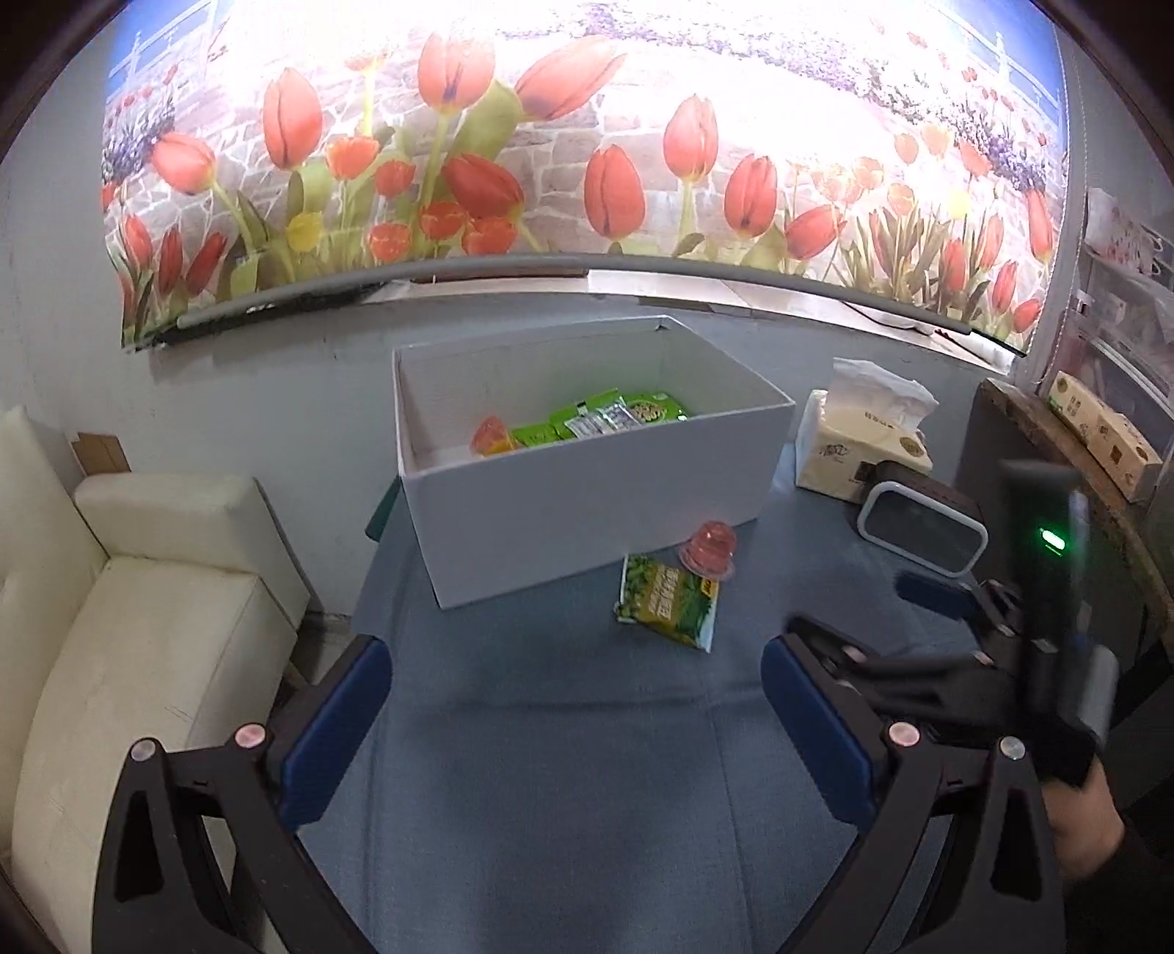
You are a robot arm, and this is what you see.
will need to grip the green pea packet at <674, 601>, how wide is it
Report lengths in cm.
Close to 7.1 centimetres.
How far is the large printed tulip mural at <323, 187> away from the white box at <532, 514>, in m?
Roughly 0.424 metres in a straight line.
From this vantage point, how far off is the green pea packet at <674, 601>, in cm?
Maybe 29.7 centimetres.
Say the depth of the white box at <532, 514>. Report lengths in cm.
Estimated at 28.2 centimetres.
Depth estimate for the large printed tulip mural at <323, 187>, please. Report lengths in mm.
It's roughly 332 millimetres from the lens.
